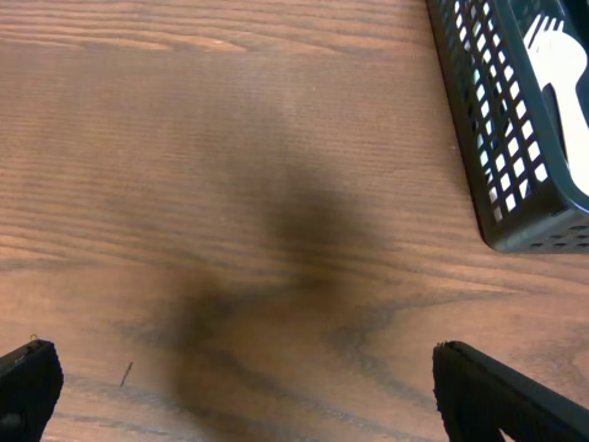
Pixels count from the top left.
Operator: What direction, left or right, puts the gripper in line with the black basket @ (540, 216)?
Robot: I'd say right.
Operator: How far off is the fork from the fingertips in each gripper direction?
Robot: The move is 23.1 centimetres right, 5.6 centimetres up and 24.2 centimetres forward.
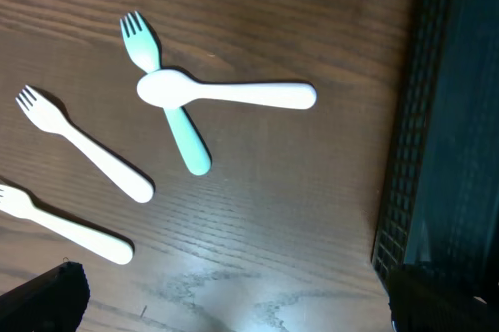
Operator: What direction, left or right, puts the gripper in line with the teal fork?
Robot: I'd say left.
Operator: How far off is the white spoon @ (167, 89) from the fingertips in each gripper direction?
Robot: The move is 6.0 centimetres left, 0.6 centimetres up and 22.0 centimetres forward.
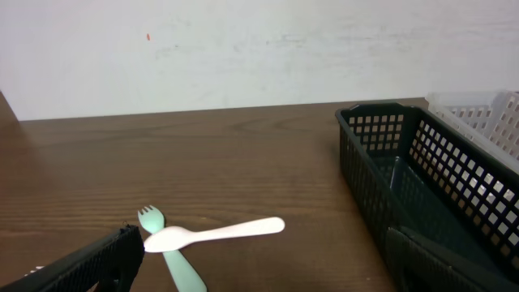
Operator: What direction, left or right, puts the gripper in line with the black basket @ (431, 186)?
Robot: I'd say right.
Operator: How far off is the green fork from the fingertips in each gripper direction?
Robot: The move is 9.0 centimetres left, 15.3 centimetres down and 12.4 centimetres forward.
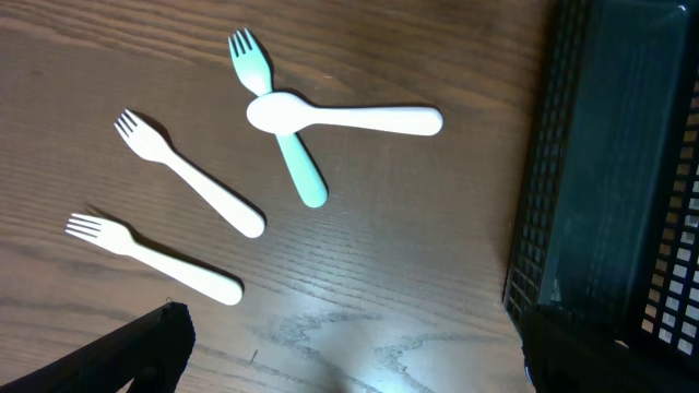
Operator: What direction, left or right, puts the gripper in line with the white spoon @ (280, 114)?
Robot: I'd say left.
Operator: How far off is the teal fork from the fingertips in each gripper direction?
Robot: The move is 8.2 centimetres left, 4.2 centimetres up and 23.5 centimetres forward.
